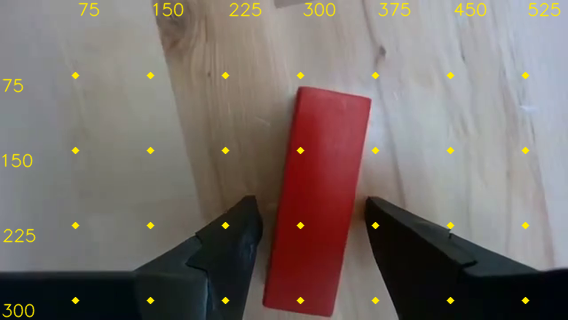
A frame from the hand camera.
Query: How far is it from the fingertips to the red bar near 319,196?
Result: 1.6 centimeters
